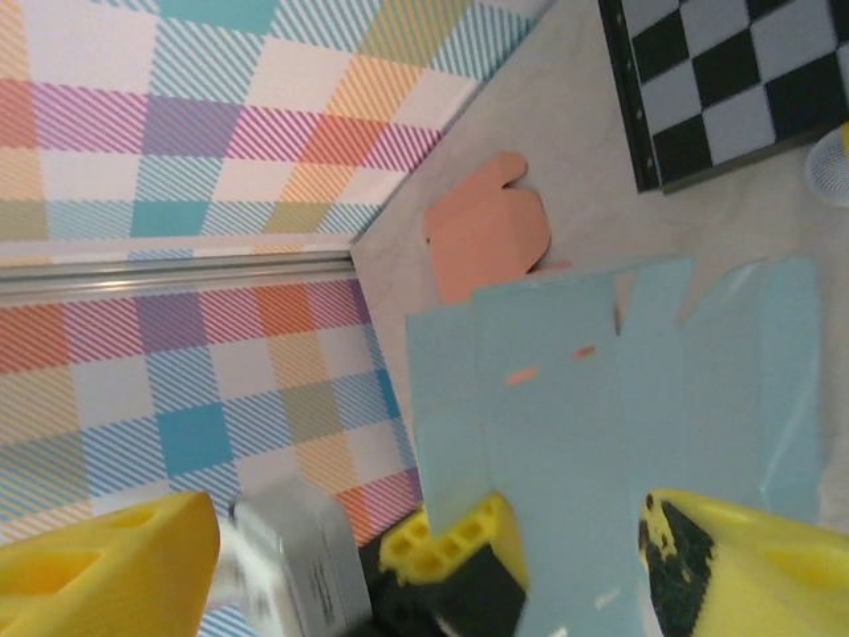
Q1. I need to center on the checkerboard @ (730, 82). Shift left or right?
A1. Right

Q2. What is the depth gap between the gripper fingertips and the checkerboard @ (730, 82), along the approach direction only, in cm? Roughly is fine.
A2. 32 cm

